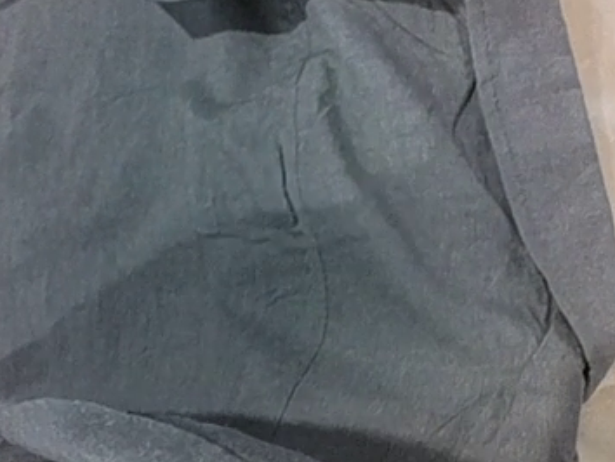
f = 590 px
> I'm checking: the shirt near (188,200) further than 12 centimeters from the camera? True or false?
true
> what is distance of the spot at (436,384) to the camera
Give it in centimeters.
Roughly 19.3 centimeters from the viewpoint.
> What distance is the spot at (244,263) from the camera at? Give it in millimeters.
235 millimeters, roughly.
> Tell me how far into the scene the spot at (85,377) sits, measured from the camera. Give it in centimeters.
25.4 centimeters, roughly.
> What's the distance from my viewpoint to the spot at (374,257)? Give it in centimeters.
Maybe 21.0 centimeters.
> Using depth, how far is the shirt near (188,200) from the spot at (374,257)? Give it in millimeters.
~86 millimeters
